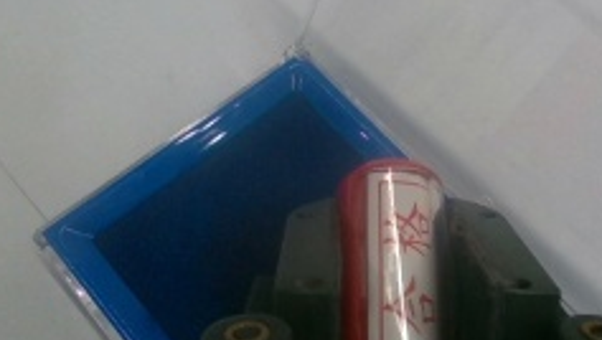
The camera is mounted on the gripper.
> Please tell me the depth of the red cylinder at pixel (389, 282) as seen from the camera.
8.8 centimetres.
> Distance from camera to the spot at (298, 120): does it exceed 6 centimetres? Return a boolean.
True
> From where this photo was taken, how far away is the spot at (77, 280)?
13.2 centimetres.
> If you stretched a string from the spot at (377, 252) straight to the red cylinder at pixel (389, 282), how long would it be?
0.6 centimetres.
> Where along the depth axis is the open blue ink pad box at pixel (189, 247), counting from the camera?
13.5 centimetres.
